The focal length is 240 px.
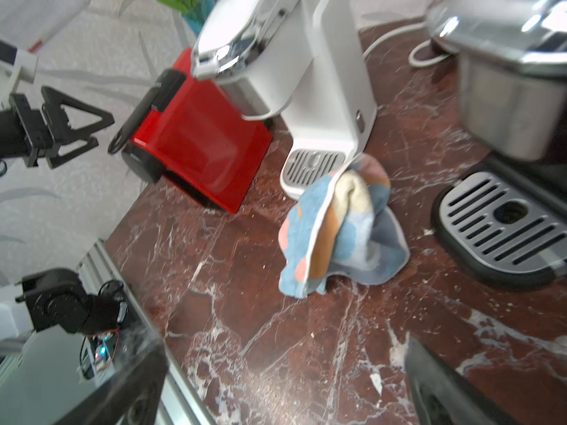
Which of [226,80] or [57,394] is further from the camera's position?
[57,394]

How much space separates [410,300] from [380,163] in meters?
0.182

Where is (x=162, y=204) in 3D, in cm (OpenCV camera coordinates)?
(-30.3, -1.8, 60.0)

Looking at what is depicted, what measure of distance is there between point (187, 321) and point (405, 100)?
483 mm

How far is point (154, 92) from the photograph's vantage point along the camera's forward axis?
35.1cm

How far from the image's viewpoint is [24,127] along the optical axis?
301mm

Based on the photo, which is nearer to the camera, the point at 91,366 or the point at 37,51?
the point at 91,366

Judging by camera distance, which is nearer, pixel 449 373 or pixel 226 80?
pixel 449 373

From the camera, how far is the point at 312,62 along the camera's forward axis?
0.918 ft

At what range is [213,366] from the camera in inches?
12.96

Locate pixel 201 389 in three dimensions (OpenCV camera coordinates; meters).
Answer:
(-0.111, 0.224, 0.322)

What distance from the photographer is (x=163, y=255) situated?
0.502 meters

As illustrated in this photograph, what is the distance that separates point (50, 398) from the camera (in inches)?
18.22

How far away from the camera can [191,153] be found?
0.376 m

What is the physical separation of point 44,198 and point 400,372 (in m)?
0.808

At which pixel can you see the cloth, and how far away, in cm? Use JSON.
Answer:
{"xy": [341, 227], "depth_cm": 25.2}

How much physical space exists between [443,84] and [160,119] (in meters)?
0.422

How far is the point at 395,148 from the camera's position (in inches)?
13.78
